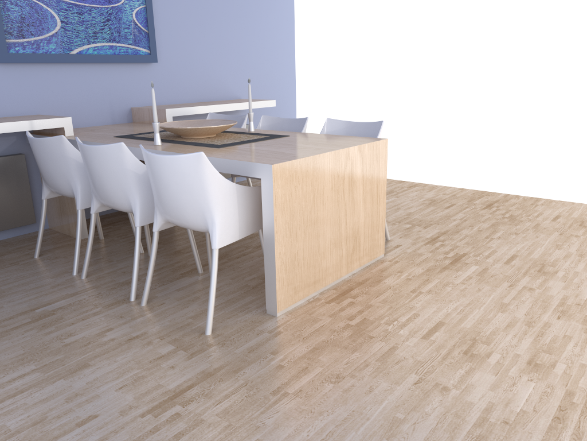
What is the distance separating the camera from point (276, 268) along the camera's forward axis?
231cm

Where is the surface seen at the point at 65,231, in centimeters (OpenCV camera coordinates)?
(-166, 8, 369)

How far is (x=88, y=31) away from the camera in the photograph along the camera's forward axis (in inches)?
148

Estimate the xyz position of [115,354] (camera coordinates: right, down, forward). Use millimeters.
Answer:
(-732, 548, 2092)

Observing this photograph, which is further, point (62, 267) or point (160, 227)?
point (62, 267)

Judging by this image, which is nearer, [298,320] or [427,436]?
[427,436]

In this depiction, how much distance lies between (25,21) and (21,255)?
1.57 meters

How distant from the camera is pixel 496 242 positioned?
332 cm

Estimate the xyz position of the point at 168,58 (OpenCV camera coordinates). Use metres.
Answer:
(-1.09, -1.41, 4.43)

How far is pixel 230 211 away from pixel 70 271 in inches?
51.6

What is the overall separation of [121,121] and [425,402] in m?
3.38

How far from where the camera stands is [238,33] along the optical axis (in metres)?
5.01

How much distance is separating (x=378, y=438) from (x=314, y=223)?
1137 millimetres

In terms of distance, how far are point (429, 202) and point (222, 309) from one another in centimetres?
248

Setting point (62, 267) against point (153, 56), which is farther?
point (153, 56)

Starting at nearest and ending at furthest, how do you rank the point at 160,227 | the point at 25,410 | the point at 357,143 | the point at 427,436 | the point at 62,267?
the point at 427,436 → the point at 25,410 → the point at 160,227 → the point at 357,143 → the point at 62,267

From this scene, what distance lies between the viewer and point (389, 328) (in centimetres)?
225

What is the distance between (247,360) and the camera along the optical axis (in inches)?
79.7

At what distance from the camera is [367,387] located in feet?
6.03

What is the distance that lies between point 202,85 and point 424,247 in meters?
2.68

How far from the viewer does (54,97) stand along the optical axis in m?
3.72

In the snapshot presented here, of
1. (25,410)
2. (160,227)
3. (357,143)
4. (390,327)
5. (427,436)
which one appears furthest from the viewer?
(357,143)

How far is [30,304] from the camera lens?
8.41 feet
